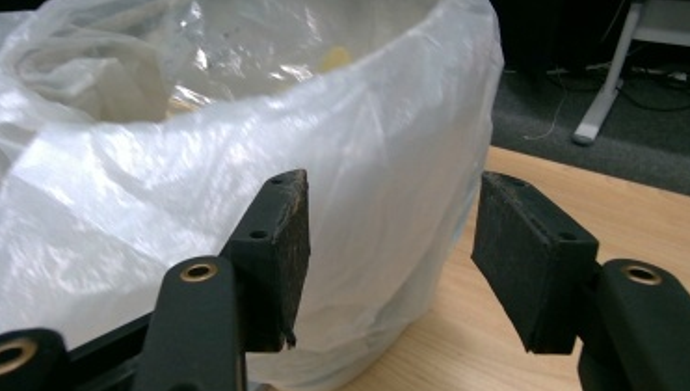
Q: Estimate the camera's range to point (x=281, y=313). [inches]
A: Maybe 3.0 in.
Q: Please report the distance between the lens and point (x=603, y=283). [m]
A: Its depth is about 0.066 m.
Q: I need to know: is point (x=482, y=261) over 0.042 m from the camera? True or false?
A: true
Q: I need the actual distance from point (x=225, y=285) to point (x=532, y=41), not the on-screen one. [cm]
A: It's about 170.2 cm.
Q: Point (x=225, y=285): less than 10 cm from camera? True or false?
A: true
